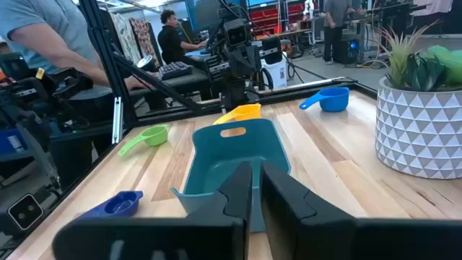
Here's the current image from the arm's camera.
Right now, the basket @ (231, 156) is 13.6 in from the gripper tips.
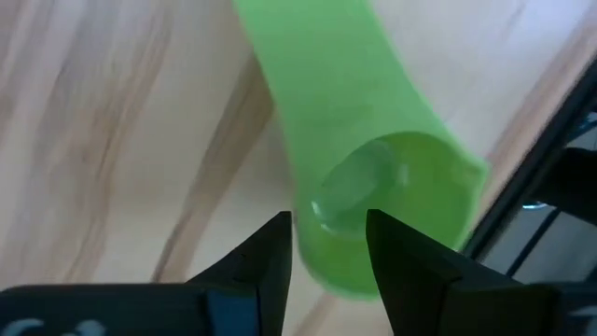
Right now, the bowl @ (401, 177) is 2.1 in from the gripper tips.
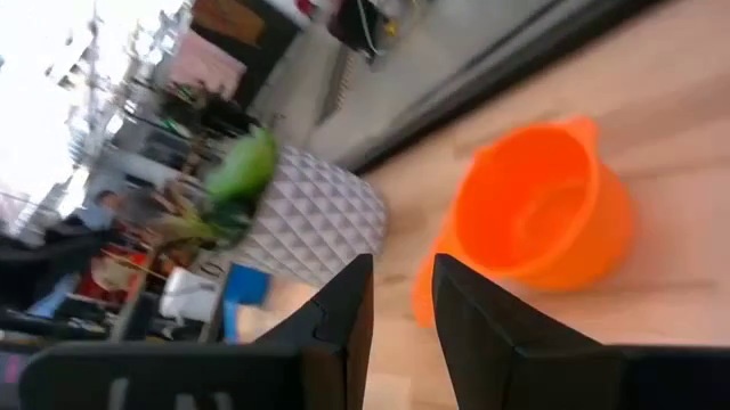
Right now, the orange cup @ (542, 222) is 6.3 in from the gripper tips.
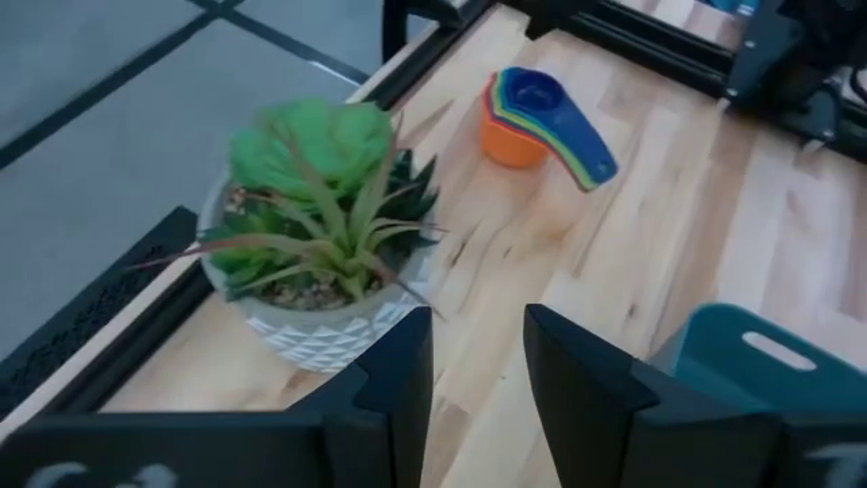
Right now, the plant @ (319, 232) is 4.6 in from the gripper tips.
